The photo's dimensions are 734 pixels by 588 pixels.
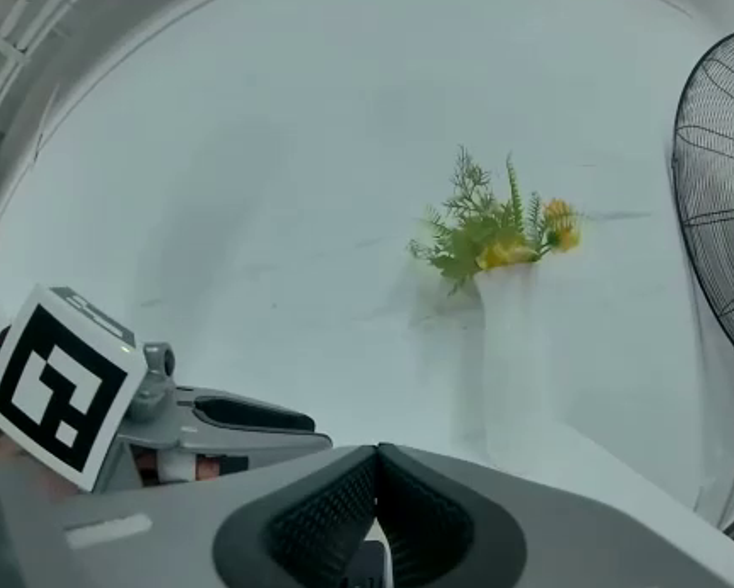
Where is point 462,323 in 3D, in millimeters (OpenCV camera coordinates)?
(138, 41, 352)

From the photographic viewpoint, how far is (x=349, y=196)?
1.300 ft

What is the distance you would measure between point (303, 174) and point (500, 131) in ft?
1.10

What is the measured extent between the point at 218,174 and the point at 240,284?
8.96 inches

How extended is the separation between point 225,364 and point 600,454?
1.896 feet

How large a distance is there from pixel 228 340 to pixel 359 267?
255 mm

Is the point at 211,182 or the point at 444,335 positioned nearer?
the point at 444,335

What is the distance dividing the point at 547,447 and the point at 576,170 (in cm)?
43.1

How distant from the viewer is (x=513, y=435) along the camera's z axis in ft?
0.74

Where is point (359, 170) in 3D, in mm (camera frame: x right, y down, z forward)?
(-13, -197, 398)

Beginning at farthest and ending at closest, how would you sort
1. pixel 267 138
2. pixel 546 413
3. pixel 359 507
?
pixel 267 138
pixel 546 413
pixel 359 507

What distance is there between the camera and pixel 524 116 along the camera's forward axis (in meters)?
0.36

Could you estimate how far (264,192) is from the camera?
42.1cm

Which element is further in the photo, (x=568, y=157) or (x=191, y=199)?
(x=191, y=199)

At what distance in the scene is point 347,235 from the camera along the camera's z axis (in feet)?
1.28

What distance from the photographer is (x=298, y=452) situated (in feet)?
0.46

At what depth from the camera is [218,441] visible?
112 mm

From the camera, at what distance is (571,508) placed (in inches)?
1.70

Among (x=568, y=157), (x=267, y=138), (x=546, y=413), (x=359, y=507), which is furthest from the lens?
(x=267, y=138)

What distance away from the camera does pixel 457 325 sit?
13.90 inches

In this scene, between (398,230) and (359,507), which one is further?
(398,230)

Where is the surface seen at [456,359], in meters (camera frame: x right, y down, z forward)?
(0.129, 0.093, 0.349)

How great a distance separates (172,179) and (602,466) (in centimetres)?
87.8
